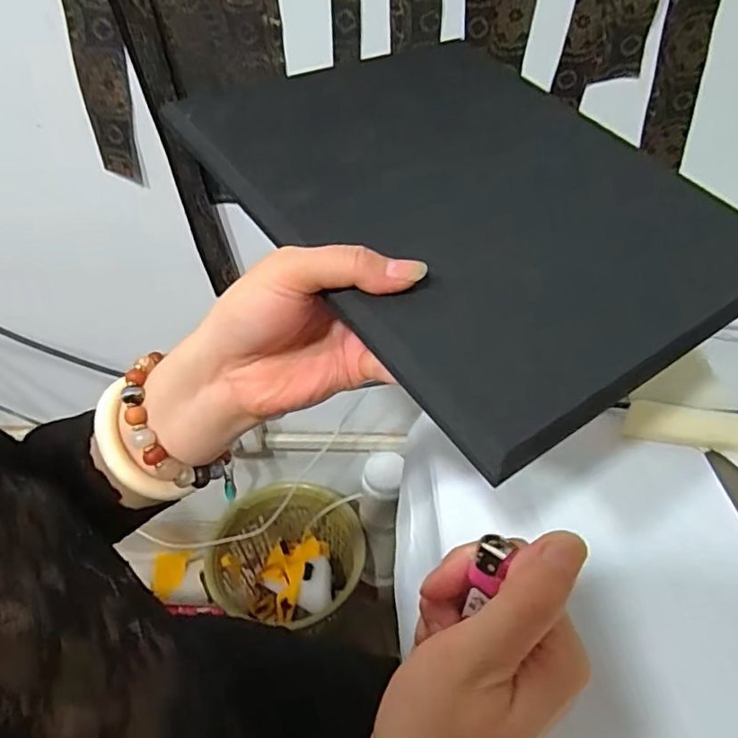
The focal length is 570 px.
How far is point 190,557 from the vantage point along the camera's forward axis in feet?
3.894

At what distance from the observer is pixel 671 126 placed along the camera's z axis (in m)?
0.559

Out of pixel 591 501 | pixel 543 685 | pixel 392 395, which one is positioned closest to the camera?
pixel 543 685

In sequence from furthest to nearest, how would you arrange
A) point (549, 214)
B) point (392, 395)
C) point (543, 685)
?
point (392, 395)
point (549, 214)
point (543, 685)

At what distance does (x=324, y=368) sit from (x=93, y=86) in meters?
0.451

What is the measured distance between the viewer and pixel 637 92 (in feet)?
1.756

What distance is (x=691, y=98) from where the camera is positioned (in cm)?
54.0

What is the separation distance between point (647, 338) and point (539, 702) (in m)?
0.161

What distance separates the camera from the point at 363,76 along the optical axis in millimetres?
401

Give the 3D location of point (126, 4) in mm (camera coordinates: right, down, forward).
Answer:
(-213, -317, 503)

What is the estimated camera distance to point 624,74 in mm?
527

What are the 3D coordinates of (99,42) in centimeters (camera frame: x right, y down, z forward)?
(-24.6, -29.6, 52.3)

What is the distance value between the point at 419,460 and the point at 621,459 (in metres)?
0.185

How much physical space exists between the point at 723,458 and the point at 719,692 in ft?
0.714

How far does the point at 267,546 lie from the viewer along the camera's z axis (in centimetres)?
108.3

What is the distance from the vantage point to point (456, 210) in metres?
0.313

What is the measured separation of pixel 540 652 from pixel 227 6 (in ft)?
1.791

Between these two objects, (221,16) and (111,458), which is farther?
(221,16)

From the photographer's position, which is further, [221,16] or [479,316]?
[221,16]

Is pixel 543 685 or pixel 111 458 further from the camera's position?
pixel 111 458

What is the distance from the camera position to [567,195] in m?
0.321

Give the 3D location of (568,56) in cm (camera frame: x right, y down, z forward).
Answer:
(17.9, -28.0, 51.8)

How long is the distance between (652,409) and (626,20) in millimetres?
341
